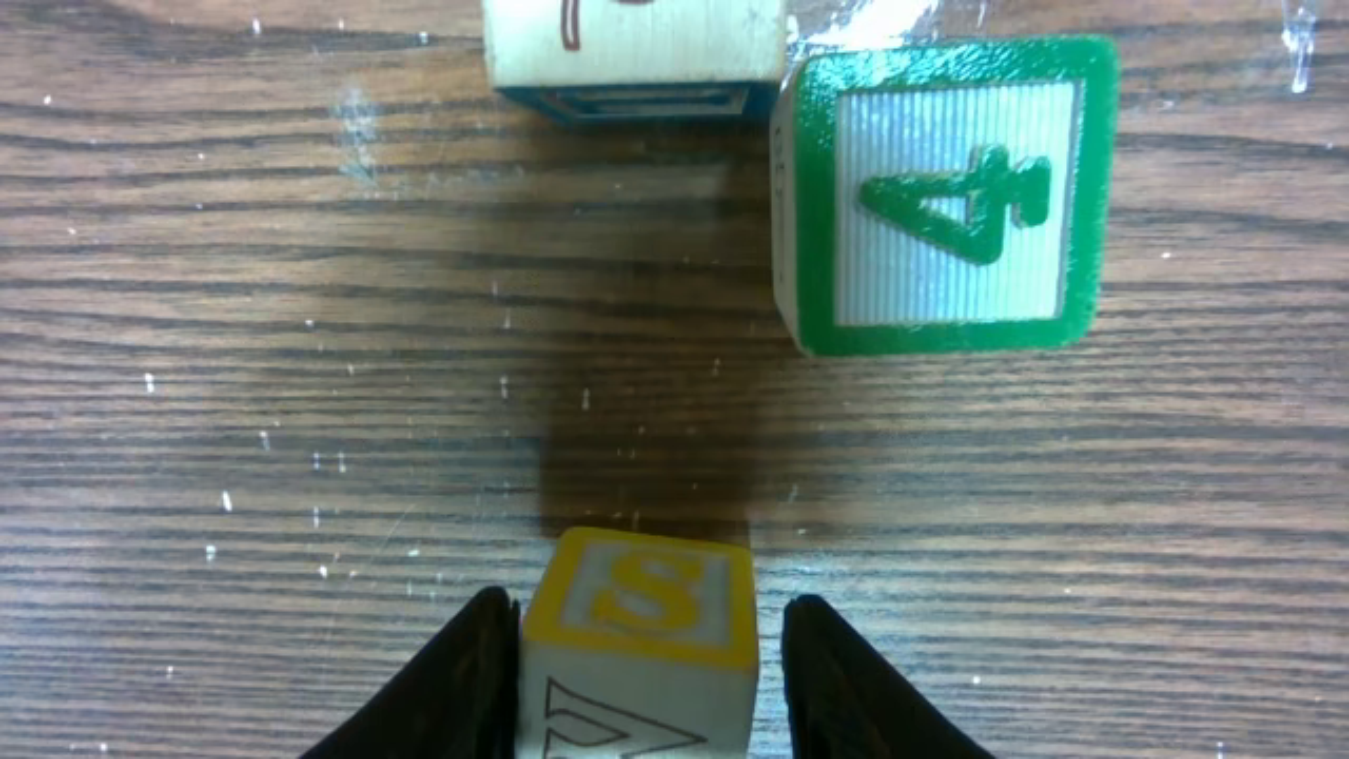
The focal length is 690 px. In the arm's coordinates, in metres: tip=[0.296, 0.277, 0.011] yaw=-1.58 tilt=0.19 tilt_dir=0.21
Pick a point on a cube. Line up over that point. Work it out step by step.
Cube: pixel (639, 646)
Going straight down, the gripper lands at: (666, 628)
Gap right in the picture: about -0.003 m
Gap up in the picture: about 0.006 m (measured parallel to the ground, though from here the point appears below the landing spot)
Picture right, in the arm's axes = (cos(yaw), sin(yaw)) = (cos(-1.58), sin(-1.58)) = (-0.009, -1.000)
Picture up, in the arm's axes = (-sin(yaw), cos(yaw)) = (1.000, -0.009)
Move = gap right * picture right + gap up * picture up = -0.003 * (-0.009, -1.000) + 0.006 * (1.000, -0.009) = (0.006, 0.003) m
New position = tip + move = (0.296, 0.277) + (0.006, 0.003) = (0.302, 0.280) m
Distance to move = sqrt(0.006^2 + 0.003^2) = 0.007 m
Lined up to begin with (within 0.02 m)? 0.007 < 0.02, so yes
